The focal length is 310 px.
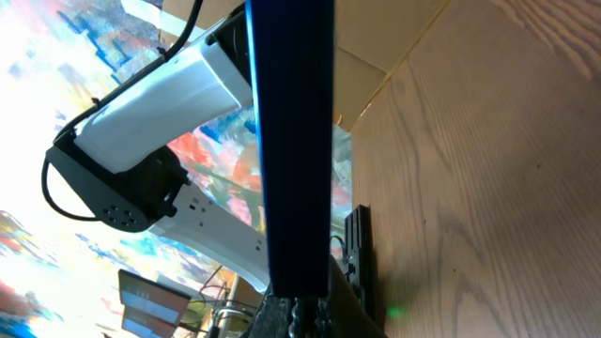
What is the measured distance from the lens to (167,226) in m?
0.34

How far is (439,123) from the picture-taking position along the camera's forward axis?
1.734 ft

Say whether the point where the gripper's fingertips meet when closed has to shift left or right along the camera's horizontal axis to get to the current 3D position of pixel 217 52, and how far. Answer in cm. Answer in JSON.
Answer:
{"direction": "left", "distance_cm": 5.2}

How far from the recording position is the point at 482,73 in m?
0.47

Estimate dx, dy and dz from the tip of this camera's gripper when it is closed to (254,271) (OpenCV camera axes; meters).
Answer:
(-0.057, 0.105, 0.313)

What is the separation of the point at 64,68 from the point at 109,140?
928 mm

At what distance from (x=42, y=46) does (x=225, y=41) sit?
1045 mm

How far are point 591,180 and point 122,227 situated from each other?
45.7 cm

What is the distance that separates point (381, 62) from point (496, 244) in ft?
1.96

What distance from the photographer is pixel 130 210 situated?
12.11 inches

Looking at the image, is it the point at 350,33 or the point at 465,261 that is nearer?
the point at 465,261

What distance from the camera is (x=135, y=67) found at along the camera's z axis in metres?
0.91

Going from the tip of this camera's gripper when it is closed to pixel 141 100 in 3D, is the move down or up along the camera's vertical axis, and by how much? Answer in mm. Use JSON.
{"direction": "up", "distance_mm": 87}

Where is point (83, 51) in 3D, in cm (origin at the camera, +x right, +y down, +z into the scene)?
(-63.8, -34.6, 89.7)

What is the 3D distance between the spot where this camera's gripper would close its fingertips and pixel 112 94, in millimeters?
243

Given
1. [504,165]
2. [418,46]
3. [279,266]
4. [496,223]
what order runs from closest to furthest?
[279,266] < [496,223] < [504,165] < [418,46]

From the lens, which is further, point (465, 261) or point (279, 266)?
point (465, 261)

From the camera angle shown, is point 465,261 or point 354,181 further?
point 354,181

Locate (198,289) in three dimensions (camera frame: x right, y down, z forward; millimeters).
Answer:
(-585, 723, 1795)

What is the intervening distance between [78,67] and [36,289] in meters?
2.07

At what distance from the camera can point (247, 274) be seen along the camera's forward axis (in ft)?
1.34

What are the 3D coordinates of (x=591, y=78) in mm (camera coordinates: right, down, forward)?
(303, -92, 312)

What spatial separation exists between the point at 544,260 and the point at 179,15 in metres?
0.88

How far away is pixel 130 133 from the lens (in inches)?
10.26

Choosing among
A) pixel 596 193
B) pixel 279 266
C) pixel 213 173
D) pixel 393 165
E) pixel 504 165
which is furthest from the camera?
pixel 213 173

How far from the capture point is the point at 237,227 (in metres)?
0.40

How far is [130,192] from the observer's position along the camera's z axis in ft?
1.01
